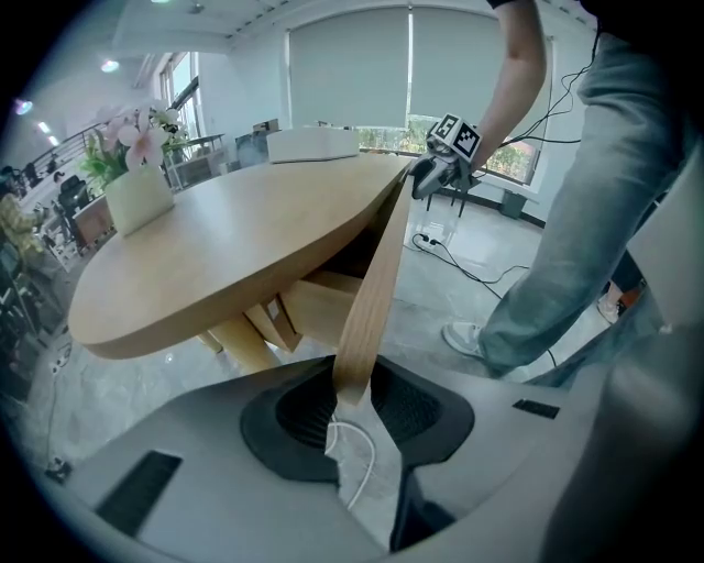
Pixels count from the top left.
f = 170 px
### Of the point at (430, 229) and the point at (454, 208), which one is farther from the camera?
It would be the point at (454, 208).

### Of the point at (492, 170) and the point at (504, 242), which one is farther from the camera?
It would be the point at (492, 170).

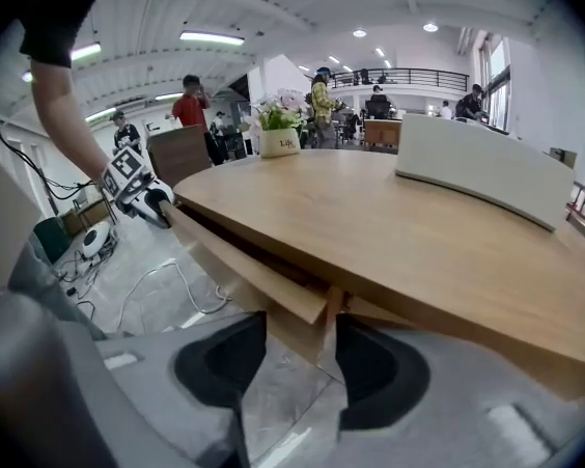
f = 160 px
### Of the point at (164, 172) and the point at (420, 139), which one is farther from the camera?
It would be the point at (164, 172).

### Of the point at (262, 197) and the point at (273, 377), which one is farther from the camera?
It would be the point at (273, 377).

